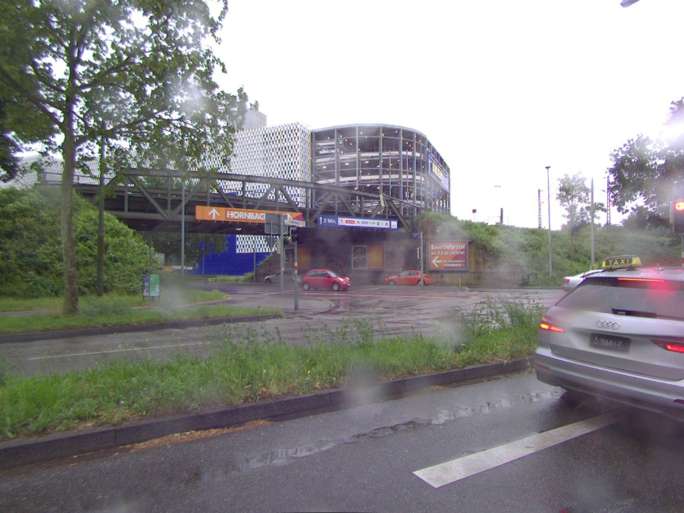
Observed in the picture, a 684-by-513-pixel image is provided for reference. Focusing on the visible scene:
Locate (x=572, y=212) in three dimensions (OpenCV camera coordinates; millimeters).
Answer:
(26062, -4754, 48458)

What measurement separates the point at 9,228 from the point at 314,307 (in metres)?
18.1

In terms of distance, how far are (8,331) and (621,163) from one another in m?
65.2

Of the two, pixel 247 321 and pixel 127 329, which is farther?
pixel 247 321

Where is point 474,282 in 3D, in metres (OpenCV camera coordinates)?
(12.46, 2.32, 39.92)

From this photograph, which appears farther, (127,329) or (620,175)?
(620,175)

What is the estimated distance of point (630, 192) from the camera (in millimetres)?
55725

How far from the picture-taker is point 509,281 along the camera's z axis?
38.7 m

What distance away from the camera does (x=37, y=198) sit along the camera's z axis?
24625mm

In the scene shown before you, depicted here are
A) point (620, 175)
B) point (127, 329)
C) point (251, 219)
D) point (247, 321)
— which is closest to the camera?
point (127, 329)

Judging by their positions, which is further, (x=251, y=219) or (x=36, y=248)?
(x=251, y=219)

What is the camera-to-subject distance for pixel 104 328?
33.8 feet

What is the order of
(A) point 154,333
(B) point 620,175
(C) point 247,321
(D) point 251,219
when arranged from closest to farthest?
(A) point 154,333
(C) point 247,321
(D) point 251,219
(B) point 620,175

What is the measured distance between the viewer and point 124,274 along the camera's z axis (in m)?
21.6

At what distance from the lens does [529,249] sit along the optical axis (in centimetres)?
4134

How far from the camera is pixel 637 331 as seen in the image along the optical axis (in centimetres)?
367

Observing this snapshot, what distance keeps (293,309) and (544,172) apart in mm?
31413

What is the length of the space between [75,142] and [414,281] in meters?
26.3

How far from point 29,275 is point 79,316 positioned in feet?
37.7

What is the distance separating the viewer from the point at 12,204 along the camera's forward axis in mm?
23561

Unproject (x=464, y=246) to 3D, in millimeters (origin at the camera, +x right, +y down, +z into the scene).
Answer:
(11541, -895, 40157)

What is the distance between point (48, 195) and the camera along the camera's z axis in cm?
2576

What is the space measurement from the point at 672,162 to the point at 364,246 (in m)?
39.2
